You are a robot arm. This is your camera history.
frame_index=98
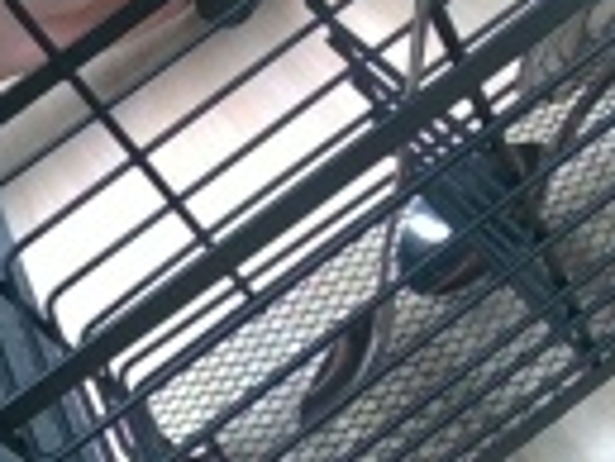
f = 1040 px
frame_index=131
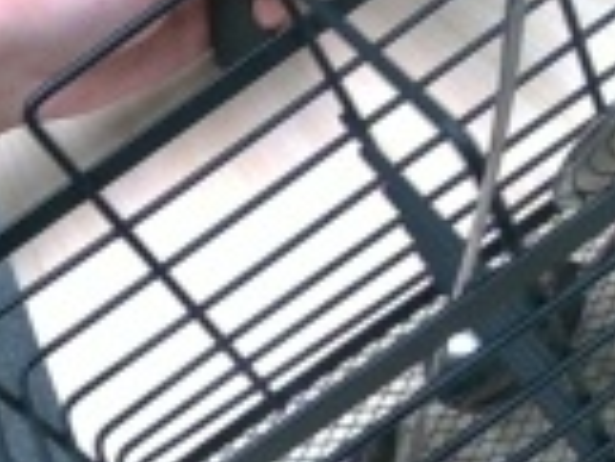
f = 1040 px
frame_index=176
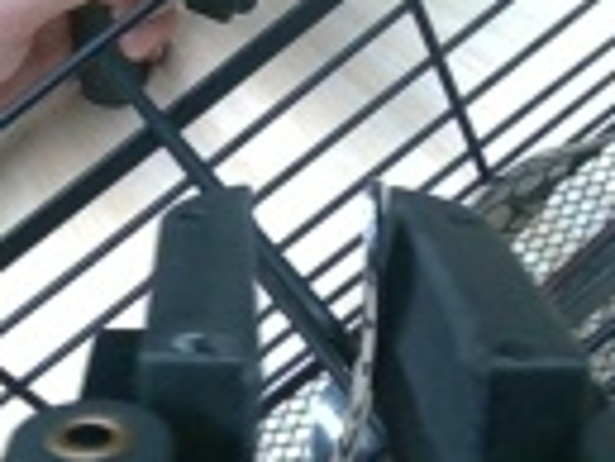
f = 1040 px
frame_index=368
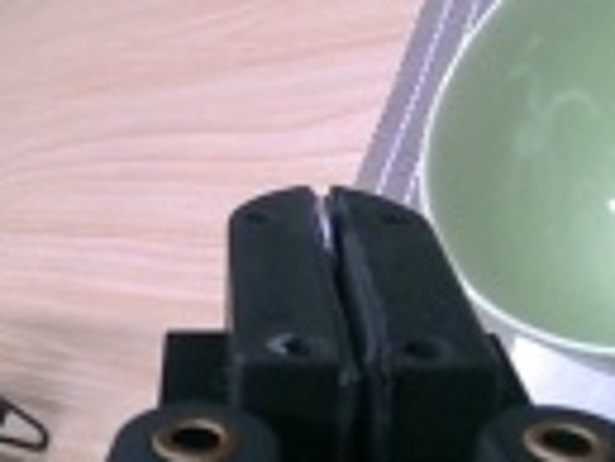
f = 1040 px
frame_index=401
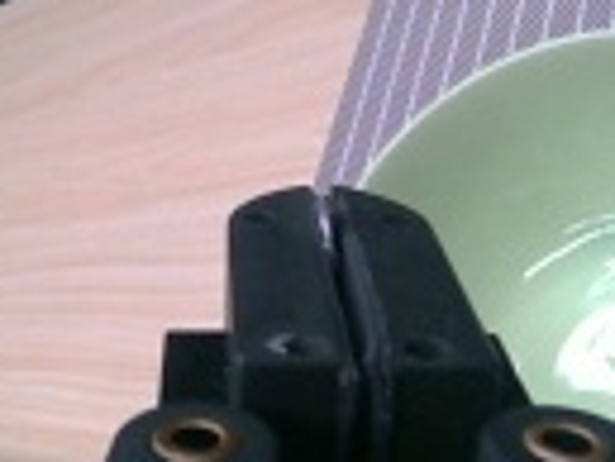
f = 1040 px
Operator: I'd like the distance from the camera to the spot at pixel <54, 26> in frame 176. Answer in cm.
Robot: Roughly 34.4 cm.
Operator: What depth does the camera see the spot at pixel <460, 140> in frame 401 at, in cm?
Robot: Roughly 28.2 cm.
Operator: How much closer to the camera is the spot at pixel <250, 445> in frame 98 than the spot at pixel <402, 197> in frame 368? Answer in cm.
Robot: 6.4 cm.
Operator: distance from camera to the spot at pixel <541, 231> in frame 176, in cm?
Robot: Roughly 28.0 cm.
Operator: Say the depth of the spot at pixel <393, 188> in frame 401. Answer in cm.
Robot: Roughly 28.2 cm.
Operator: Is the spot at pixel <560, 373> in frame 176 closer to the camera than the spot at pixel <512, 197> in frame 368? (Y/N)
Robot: Y.
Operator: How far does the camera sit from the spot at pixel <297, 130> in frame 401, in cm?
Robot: Roughly 43.1 cm.
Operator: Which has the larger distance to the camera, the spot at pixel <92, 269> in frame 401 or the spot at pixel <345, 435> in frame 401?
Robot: The spot at pixel <92, 269> in frame 401.
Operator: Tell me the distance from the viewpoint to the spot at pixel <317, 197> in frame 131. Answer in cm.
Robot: Roughly 35.7 cm.
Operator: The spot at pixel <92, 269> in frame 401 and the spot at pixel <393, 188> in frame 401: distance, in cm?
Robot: Roughly 22.9 cm.
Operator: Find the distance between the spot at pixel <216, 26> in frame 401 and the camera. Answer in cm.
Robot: Roughly 51.8 cm.
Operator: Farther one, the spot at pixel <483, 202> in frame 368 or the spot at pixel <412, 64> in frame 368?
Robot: The spot at pixel <412, 64> in frame 368.
